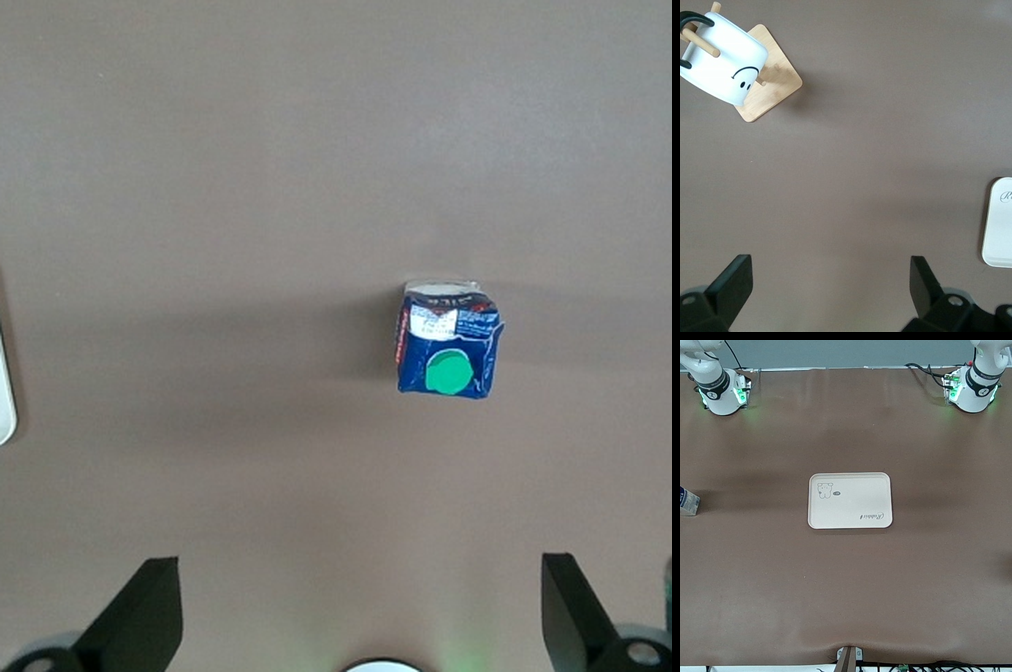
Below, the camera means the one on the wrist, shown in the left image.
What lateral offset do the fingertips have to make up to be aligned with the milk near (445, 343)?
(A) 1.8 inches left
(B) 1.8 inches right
B

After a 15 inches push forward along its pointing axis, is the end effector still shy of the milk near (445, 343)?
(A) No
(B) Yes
A

